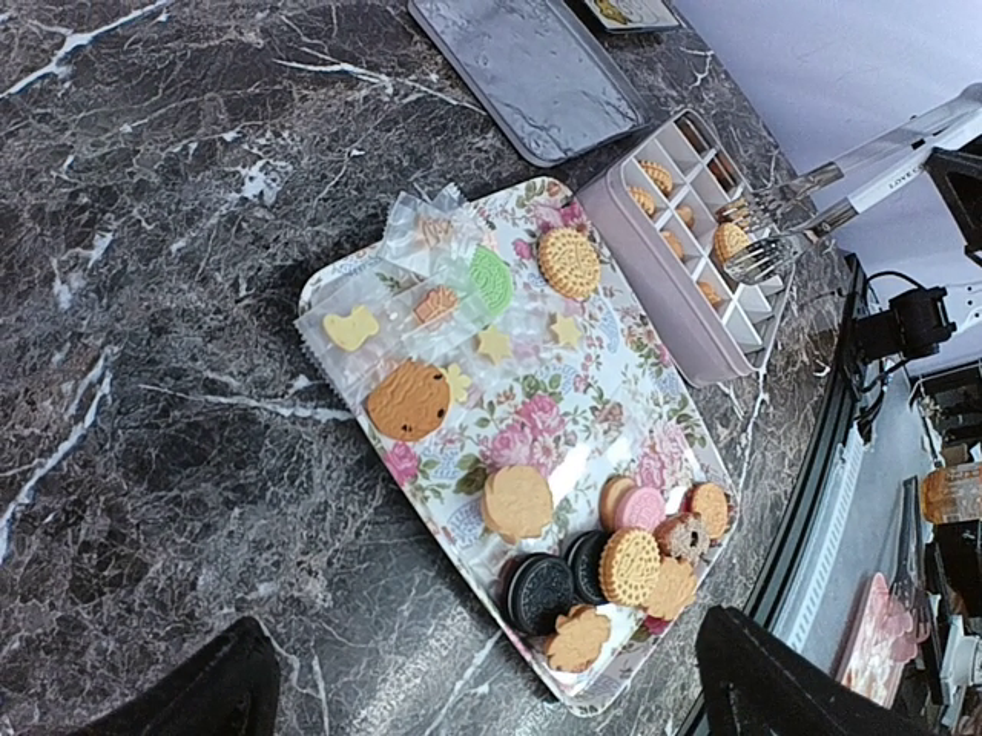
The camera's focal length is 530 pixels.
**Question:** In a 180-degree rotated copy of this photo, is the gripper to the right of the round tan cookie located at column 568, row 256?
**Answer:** yes

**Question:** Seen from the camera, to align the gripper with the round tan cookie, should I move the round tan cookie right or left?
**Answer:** left

